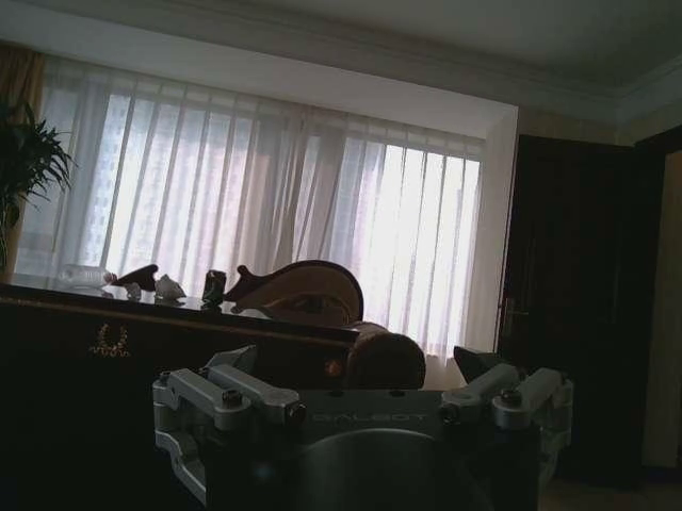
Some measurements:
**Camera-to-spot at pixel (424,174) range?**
about 3.48 m

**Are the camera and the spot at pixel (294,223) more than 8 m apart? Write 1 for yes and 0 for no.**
0

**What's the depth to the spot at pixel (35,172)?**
about 2.50 m

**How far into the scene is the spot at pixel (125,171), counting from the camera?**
about 3.14 m

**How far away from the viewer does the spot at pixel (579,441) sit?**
about 2.28 m

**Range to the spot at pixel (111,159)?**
about 3.13 m

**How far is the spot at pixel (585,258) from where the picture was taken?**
about 2.42 m

